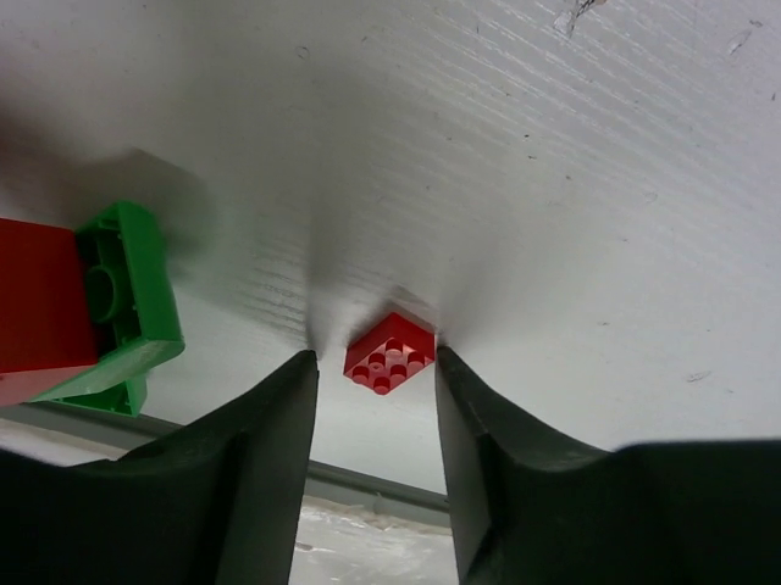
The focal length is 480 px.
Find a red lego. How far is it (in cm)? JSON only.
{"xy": [397, 347], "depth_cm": 13.6}
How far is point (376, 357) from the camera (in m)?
0.138
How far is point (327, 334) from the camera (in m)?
0.146
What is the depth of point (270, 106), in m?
0.097
